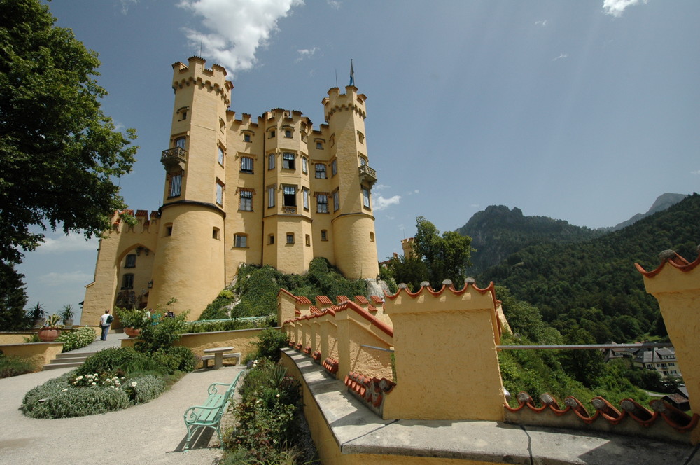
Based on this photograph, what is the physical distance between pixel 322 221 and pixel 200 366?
1886 cm

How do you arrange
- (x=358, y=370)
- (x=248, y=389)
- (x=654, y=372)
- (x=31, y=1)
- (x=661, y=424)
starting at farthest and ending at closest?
1. (x=654, y=372)
2. (x=31, y=1)
3. (x=248, y=389)
4. (x=358, y=370)
5. (x=661, y=424)

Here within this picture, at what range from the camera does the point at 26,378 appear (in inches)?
472

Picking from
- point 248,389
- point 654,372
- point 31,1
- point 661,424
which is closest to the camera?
point 661,424

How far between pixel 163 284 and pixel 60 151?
11768 millimetres

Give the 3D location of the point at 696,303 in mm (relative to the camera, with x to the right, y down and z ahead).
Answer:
(2323, 477, 2229)

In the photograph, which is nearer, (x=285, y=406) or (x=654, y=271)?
(x=654, y=271)

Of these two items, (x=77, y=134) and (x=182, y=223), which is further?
(x=182, y=223)

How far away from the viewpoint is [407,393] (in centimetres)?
342

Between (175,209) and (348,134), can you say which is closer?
(175,209)

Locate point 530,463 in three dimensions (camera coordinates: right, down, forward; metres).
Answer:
(1.27, 1.62, 2.33)

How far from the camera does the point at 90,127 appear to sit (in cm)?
1399

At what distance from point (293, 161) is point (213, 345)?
1922 centimetres

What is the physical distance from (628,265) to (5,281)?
94.1 meters

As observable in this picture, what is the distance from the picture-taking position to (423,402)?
3355 mm

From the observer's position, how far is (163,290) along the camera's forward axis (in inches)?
876

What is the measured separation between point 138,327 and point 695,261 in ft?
50.9

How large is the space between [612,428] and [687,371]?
2.30 feet

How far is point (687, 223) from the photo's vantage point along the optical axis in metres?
69.1

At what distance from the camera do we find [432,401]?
3.32 metres

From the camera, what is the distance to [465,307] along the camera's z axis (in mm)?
3291

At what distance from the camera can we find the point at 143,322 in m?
13.0

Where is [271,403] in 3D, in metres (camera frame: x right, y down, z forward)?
(-1.38, 3.01, 5.84)
